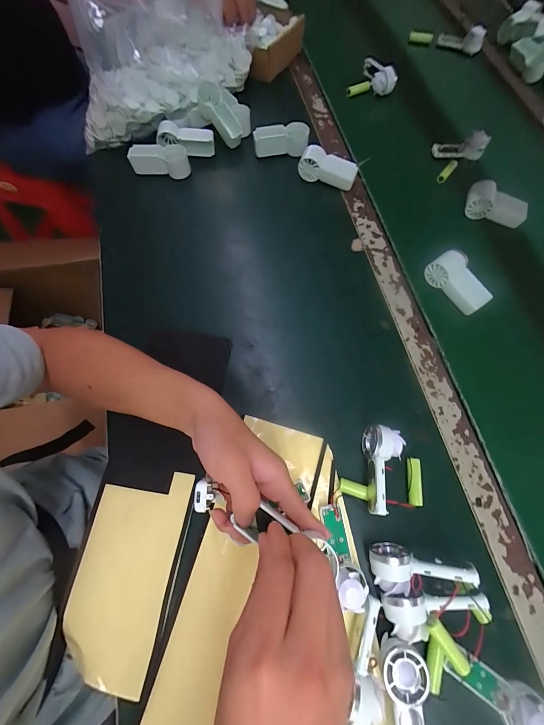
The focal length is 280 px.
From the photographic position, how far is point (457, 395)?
1.192 feet

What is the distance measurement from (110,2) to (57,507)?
66.5cm

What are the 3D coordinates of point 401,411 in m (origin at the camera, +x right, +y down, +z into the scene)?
(0.165, 0.063, 0.348)

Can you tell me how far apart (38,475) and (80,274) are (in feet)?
2.087

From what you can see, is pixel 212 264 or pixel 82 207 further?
pixel 82 207

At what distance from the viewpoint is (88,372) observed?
1.025 feet

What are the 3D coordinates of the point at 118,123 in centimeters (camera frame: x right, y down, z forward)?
(-24.4, -38.2, 47.6)

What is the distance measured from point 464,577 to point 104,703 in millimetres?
423

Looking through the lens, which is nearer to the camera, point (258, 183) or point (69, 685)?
point (69, 685)

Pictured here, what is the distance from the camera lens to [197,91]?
52.3 cm

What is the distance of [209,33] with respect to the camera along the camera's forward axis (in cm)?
51.1

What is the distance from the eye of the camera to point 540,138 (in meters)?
0.554

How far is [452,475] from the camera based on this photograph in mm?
324

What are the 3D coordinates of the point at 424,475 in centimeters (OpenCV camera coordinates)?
(17.8, 13.2, 31.8)

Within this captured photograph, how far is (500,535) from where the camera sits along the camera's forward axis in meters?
0.300

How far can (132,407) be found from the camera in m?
0.305

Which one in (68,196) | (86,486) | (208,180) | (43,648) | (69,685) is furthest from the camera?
(68,196)

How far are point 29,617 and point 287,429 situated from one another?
0.965 ft

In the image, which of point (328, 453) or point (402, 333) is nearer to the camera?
point (328, 453)

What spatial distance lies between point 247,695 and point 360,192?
59.2 centimetres

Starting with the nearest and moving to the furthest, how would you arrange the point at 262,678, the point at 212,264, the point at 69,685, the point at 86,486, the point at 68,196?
the point at 262,678
the point at 69,685
the point at 86,486
the point at 212,264
the point at 68,196

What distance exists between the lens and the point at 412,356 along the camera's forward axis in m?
0.379

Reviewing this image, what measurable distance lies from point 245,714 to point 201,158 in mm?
658
